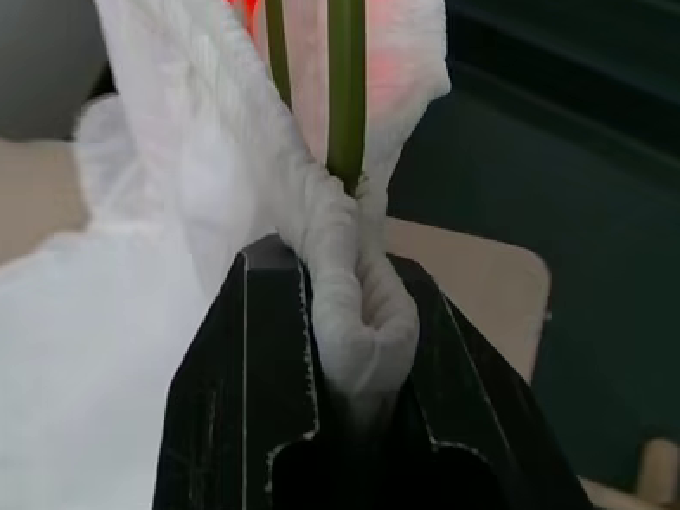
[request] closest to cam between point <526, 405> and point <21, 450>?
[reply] point <526, 405>
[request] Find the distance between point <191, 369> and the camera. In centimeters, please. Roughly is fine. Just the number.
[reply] 7
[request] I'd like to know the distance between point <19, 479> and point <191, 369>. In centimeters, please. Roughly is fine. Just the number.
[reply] 29
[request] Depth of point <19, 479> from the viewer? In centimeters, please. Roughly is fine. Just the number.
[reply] 31
